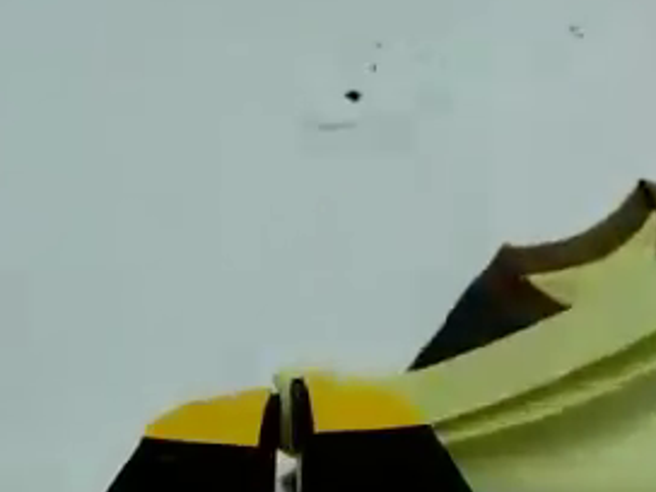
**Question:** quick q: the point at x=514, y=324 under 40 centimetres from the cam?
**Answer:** yes

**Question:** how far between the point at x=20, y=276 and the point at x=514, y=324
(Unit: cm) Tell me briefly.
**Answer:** Straight line: 24.1 centimetres.

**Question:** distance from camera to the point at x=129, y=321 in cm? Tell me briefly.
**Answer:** Depth: 22.1 centimetres.

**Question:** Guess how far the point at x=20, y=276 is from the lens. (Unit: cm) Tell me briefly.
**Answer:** It's about 22.9 centimetres away.

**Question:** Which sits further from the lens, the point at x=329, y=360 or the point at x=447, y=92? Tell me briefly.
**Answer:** The point at x=447, y=92 is the more distant one.

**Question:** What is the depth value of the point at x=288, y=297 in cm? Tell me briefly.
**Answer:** Close to 23.3 centimetres.

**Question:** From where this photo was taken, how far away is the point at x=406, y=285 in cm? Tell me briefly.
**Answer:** That's 23.8 centimetres.

